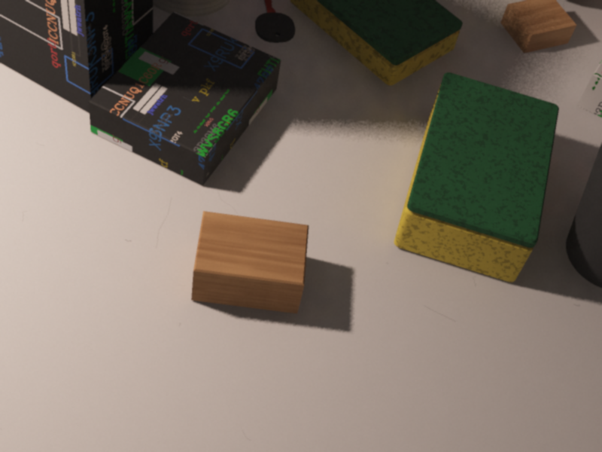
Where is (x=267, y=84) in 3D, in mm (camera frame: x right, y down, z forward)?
(-20, -85, 569)

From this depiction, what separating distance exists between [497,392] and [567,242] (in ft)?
0.365

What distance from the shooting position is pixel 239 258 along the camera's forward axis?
47.7cm

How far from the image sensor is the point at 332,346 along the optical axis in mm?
488

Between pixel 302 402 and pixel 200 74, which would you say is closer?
pixel 302 402

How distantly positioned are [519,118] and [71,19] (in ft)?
0.852

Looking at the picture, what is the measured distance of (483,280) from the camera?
0.526 meters

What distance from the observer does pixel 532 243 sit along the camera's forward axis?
1.624ft

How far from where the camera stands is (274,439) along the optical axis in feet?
1.486

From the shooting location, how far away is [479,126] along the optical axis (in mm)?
540

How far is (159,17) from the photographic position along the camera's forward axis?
2.027 feet

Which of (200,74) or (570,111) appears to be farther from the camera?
(570,111)

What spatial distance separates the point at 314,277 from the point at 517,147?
0.454 ft

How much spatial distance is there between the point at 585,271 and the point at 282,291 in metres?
0.178

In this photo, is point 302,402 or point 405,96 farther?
point 405,96

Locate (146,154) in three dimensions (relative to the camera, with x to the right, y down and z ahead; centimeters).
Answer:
(-8.9, -4.1, 54.2)

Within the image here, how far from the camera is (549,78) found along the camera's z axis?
0.632 meters
